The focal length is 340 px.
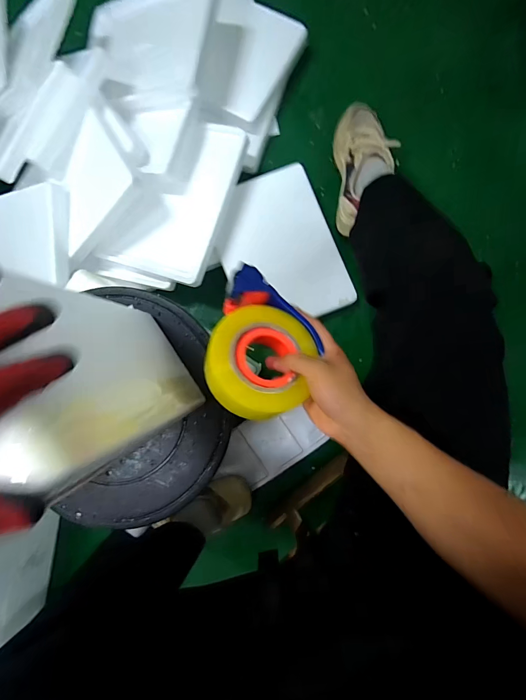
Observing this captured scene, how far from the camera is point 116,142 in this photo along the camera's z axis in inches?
25.98

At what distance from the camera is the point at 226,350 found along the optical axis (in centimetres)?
36.4

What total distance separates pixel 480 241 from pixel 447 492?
2.310 ft

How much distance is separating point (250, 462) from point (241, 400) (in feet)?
1.57

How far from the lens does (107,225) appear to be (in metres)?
0.69

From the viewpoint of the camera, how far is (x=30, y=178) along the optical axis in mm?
760

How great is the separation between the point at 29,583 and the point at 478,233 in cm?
131.0

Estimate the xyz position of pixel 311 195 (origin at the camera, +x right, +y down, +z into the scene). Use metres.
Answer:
(0.110, -0.354, 0.770)

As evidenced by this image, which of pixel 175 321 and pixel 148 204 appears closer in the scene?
pixel 175 321

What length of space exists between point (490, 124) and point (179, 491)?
100.0 cm

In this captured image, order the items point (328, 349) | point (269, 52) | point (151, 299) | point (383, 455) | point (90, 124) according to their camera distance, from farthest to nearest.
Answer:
point (269, 52) > point (90, 124) > point (151, 299) > point (328, 349) > point (383, 455)

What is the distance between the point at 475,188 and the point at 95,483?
0.99 m

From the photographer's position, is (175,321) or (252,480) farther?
(252,480)

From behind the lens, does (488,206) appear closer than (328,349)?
No

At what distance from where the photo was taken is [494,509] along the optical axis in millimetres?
313

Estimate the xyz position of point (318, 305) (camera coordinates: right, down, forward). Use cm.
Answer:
(12.8, -10.4, 77.8)

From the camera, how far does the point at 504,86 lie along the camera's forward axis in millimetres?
759

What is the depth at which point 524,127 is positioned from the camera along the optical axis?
737mm

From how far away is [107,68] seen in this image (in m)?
0.70

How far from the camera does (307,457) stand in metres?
0.78

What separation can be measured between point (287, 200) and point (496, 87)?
54.1 centimetres

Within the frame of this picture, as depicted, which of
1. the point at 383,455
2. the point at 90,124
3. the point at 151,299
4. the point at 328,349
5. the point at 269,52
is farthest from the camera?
the point at 269,52

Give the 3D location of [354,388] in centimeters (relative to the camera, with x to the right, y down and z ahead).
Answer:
(9.7, 4.1, 35.9)
